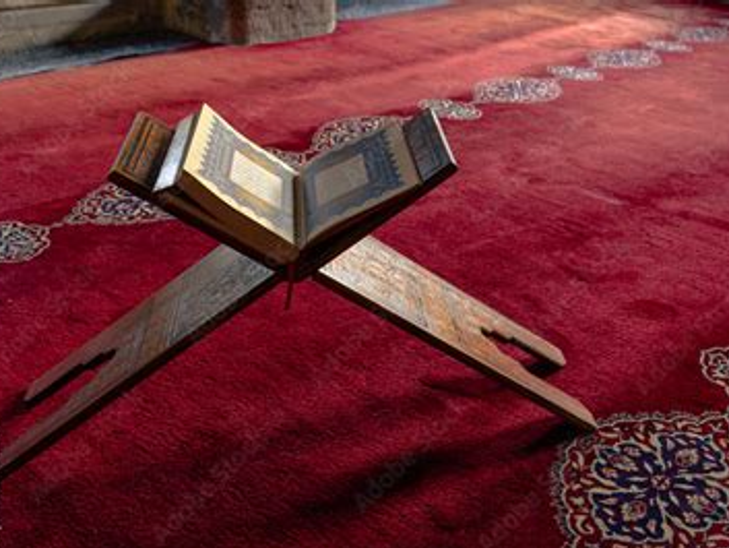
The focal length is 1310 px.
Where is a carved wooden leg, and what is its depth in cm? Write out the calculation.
Position in the image: (447, 321)
Opposite edges: (341, 255), (595, 422)
Size in pixels = sqrt((595 - 341)**2 + (422 - 255)**2) = 304 px
True size ~ 31.3 cm
Depth = focal length * true size / size in pixels = 1310 * 31.3 / 304 = 134.9 cm
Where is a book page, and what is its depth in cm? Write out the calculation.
Position in the image: (240, 176)
Opposite edges: (195, 127), (296, 240)
Size in pixels = sqrt((296 - 195)**2 + (240 - 127)**2) = 152 px
True size ~ 14.5 cm
Depth = focal length * true size / size in pixels = 1310 * 14.5 / 152 = 125.0 cm
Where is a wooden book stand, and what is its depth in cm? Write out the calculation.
Position in the image: (252, 282)
Opposite edges: (29, 389), (550, 344)
Size in pixels = sqrt((550 - 29)**2 + (389 - 344)**2) = 523 px
True size ~ 52.5 cm
Depth = focal length * true size / size in pixels = 1310 * 52.5 / 523 = 131.5 cm
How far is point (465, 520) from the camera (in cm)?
132.5
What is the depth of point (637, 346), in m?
1.63
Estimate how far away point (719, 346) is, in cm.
163.5
